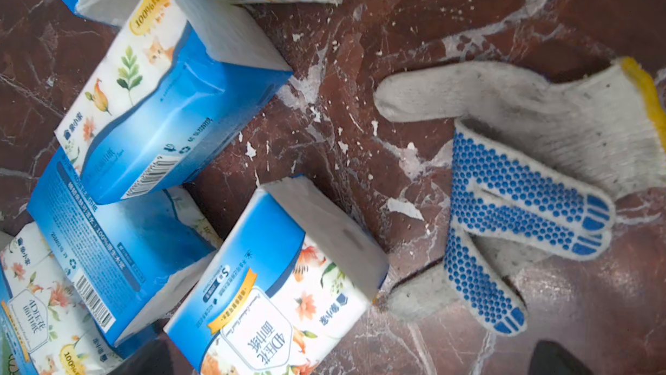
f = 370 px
Query: If a right-to-left scan line sweeps across the photo, does it pass the gripper before or after the floral pack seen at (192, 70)?
Result: Before.
Query: To keep the floral pack in view, which half of the photo should you cover, the left or right?
Result: Right.
